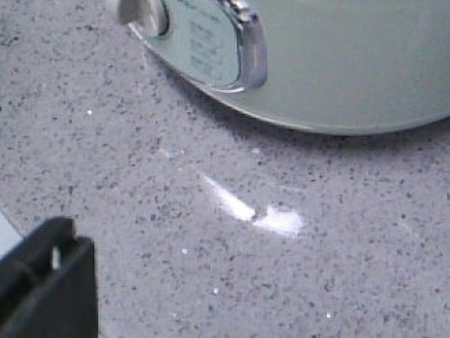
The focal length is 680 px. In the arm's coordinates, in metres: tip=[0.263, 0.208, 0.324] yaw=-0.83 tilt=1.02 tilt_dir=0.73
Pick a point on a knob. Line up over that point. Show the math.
Knob: pixel (135, 0)
Spot straight below the gripper: below the picture
Error right in the picture ≈ -0.061 m
Error up in the picture ≈ 0.164 m
Picture right, in the arm's axes = (cos(yaw), sin(yaw)) = (cos(-0.83), sin(-0.83)) = (0.675, -0.738)
Picture up, in the arm's axes = (-sin(yaw), cos(yaw)) = (0.738, 0.675)
Move = error right × picture right + error up × picture up = -0.061 × (0.675, -0.738) + 0.164 × (0.738, 0.675) = (0.080, 0.156) m
Goal = tip + move = (0.263, 0.208) + (0.080, 0.156) = (0.343, 0.364) m
Length of the move = √(0.080² + 0.156²) = 0.175 m
Lined up before moving (within 0.02 m)? 0.175 ≥ 0.02, so no
